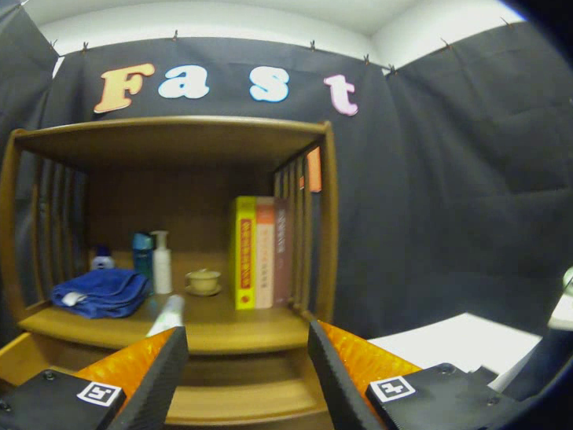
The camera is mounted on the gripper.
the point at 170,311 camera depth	44.3 centimetres.
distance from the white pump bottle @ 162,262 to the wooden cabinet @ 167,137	38.1 centimetres.
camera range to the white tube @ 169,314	42.7 centimetres.
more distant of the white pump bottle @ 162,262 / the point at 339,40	The point at 339,40.
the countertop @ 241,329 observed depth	41.8 centimetres.
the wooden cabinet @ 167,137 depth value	40.7 centimetres.
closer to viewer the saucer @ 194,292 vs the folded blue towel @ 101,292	The folded blue towel.
